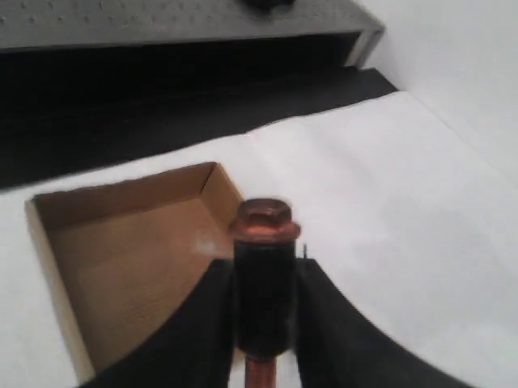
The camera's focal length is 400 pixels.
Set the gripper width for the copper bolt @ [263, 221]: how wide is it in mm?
15 millimetres
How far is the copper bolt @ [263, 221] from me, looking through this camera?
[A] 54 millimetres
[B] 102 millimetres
B
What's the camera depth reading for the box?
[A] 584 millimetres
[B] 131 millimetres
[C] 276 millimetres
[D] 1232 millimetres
C
